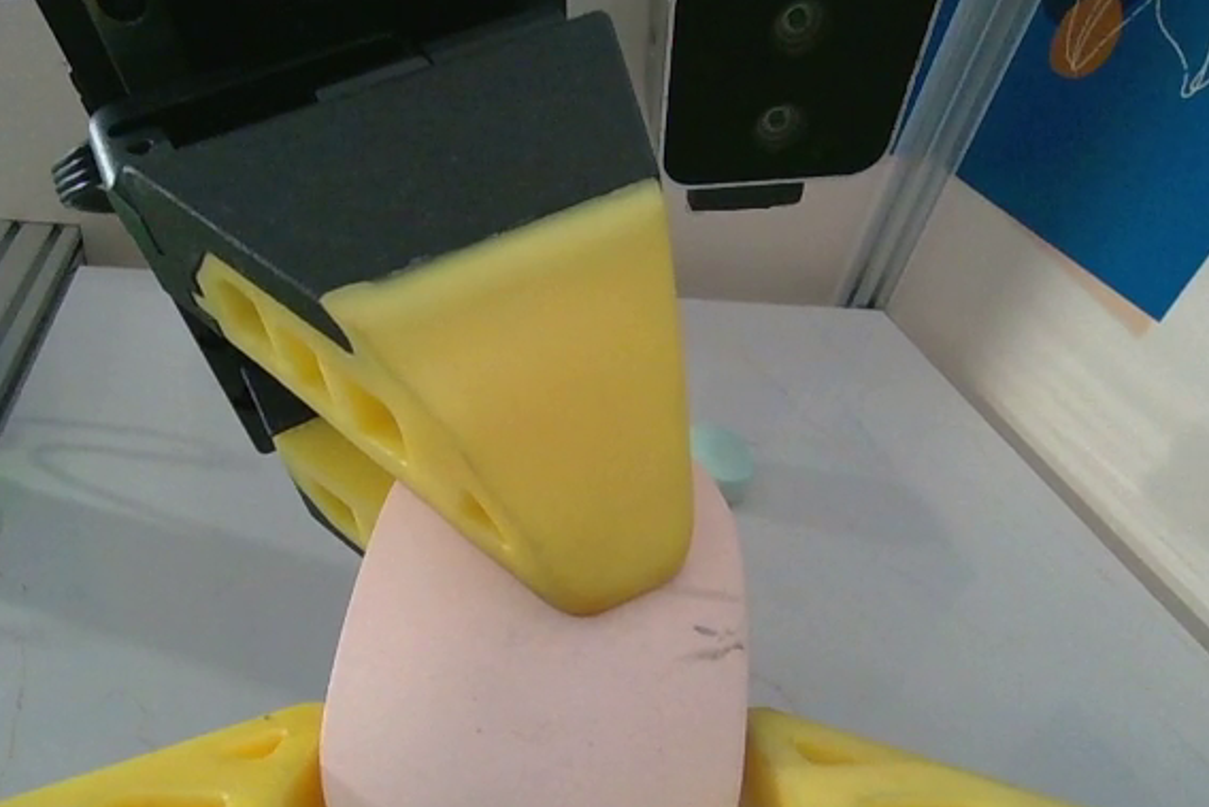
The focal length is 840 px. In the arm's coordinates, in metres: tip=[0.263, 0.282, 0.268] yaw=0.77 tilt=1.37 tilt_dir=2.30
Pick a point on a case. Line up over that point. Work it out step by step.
Case: pixel (533, 769)
Where the gripper would land: (540, 747)
Error right in the picture ≈ -0.003 m
Error up in the picture ≈ -0.012 m
Picture right, in the arm's axes = (cos(yaw), sin(yaw)) = (cos(0.77), sin(0.77)) = (0.718, 0.696)
Picture up, in the arm's axes = (-sin(yaw), cos(yaw)) = (-0.696, 0.718)
Move = error right × picture right + error up × picture up = -0.003 × (0.718, 0.696) + (-0.012) × (-0.696, 0.718) = (0.006, -0.011) m
Goal = tip + move = (0.263, 0.282) + (0.006, -0.011) = (0.269, 0.271) m
Distance to move = √(0.006² + (-0.011)²) = 0.013 m
Lined up already (within 0.02 m)? 0.013 < 0.02, so yes
